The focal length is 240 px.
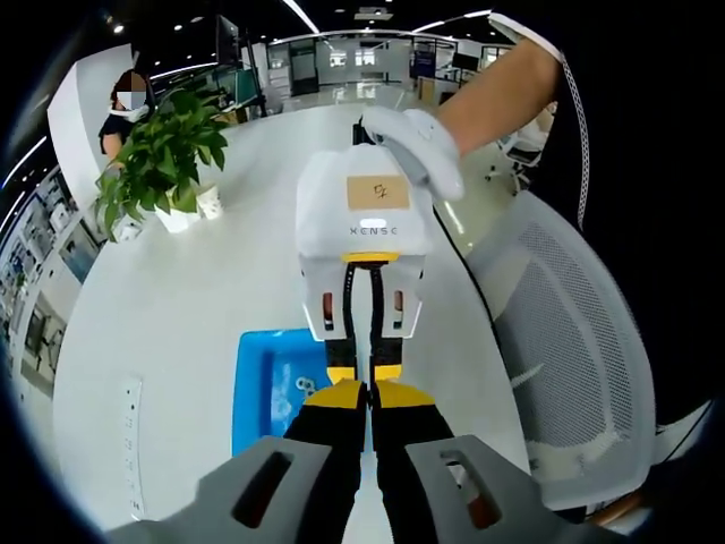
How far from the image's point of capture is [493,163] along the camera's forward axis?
2229 mm

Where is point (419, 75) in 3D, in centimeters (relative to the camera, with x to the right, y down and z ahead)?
(119.2, -448.8, 395.9)

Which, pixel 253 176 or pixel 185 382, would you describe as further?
pixel 253 176

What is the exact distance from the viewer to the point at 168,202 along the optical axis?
13.57 inches

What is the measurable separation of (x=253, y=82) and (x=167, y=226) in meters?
1.317

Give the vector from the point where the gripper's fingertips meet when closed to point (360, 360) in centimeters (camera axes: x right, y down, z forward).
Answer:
(-1.1, 5.1, 16.9)

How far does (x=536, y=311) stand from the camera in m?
0.273

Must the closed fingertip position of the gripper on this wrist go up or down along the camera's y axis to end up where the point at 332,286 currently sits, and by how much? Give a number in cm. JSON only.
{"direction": "up", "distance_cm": 5.0}

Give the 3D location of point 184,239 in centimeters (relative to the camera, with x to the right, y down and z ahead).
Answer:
(-44.5, -8.2, 45.4)

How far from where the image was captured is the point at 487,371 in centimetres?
26.5

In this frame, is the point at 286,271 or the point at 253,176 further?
the point at 253,176

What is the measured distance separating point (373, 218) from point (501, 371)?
0.286m

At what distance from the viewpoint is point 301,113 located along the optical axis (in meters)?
1.174

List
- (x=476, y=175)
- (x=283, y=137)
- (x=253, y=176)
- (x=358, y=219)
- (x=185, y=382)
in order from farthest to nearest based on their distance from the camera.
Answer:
(x=476, y=175)
(x=283, y=137)
(x=253, y=176)
(x=185, y=382)
(x=358, y=219)

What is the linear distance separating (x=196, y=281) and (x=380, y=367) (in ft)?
1.298

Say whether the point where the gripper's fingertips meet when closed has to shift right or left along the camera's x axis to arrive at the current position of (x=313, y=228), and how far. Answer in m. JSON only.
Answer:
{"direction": "left", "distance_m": 0.026}

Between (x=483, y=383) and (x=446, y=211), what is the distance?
1.582m

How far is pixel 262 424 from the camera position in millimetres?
224

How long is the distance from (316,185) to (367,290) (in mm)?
260

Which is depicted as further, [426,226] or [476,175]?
[476,175]

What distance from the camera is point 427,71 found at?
150.19 inches

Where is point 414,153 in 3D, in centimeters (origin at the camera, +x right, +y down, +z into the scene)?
(2.1, -5.4, 9.6)

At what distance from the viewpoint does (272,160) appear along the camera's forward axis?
2.259 feet

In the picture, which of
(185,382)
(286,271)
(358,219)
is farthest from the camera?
(286,271)

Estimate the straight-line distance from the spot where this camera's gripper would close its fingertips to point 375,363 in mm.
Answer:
50

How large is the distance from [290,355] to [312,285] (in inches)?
6.71

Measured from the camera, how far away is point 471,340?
0.295 m
